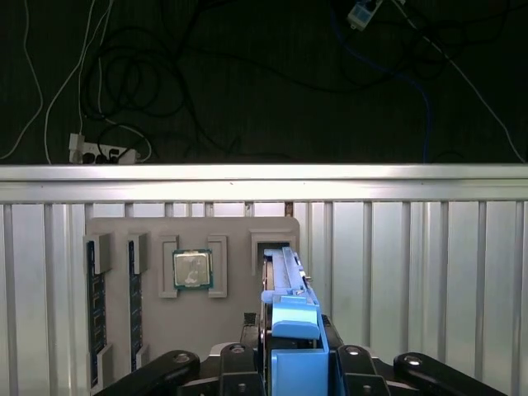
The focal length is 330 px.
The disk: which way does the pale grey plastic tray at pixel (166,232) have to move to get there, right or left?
Right.
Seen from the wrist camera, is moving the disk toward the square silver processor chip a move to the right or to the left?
Left.
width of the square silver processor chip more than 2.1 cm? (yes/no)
Yes.
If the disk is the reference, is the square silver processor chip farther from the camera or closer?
Farther.
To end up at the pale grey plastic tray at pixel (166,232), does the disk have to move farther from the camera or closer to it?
Farther.
